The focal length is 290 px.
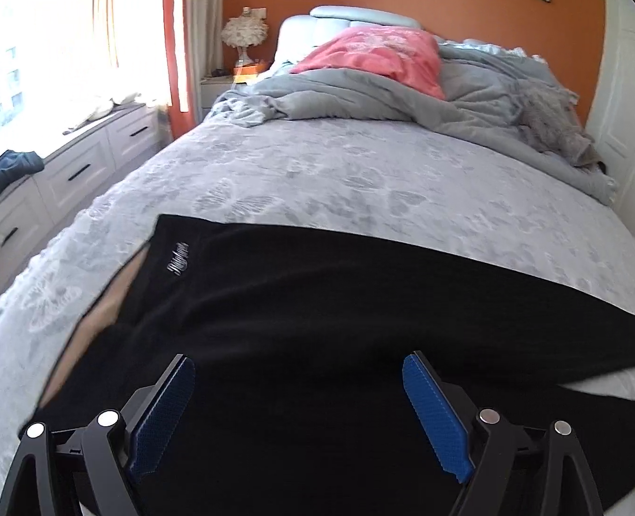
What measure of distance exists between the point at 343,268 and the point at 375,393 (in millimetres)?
142

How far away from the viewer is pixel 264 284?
28.5 centimetres

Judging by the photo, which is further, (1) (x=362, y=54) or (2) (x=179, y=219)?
(1) (x=362, y=54)

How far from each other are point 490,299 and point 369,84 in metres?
0.771

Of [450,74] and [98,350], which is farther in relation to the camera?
[450,74]

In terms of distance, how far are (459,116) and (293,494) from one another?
1127mm

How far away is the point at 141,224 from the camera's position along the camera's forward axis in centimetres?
36.3

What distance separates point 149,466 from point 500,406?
0.910 feet

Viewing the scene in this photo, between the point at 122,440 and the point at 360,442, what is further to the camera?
the point at 360,442

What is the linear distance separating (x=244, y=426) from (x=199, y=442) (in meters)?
0.037

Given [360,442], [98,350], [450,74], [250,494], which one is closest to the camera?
[250,494]

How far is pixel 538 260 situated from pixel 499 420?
0.479 meters

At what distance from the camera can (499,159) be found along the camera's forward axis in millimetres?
798

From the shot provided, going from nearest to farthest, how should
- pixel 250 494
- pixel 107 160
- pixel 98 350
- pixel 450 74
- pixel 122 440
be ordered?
pixel 122 440 → pixel 250 494 → pixel 98 350 → pixel 450 74 → pixel 107 160

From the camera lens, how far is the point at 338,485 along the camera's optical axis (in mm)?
158

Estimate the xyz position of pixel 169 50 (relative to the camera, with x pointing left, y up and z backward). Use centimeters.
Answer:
(77.5, 116.1, -113.4)

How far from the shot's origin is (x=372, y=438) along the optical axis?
18.4 centimetres

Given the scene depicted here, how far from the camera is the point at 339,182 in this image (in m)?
0.492

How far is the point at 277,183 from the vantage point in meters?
0.469

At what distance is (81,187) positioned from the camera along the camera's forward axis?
3.338 ft

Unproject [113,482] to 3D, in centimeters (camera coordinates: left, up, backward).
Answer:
(4.5, -4.9, -3.8)

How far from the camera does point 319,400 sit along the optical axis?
202 mm

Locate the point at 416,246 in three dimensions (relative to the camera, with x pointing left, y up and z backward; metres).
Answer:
(-0.127, 0.017, -0.359)
